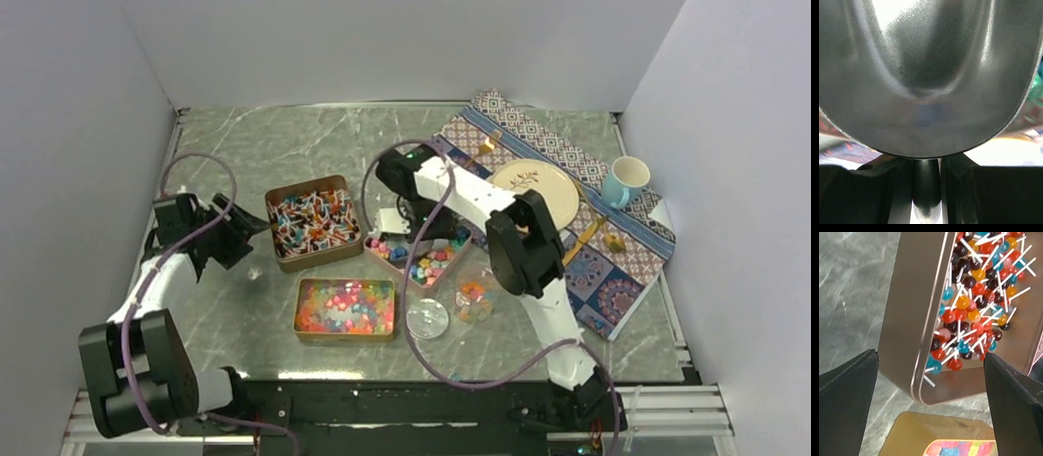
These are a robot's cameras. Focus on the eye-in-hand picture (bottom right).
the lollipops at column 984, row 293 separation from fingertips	6.4 in
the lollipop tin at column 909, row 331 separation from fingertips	1.8 in
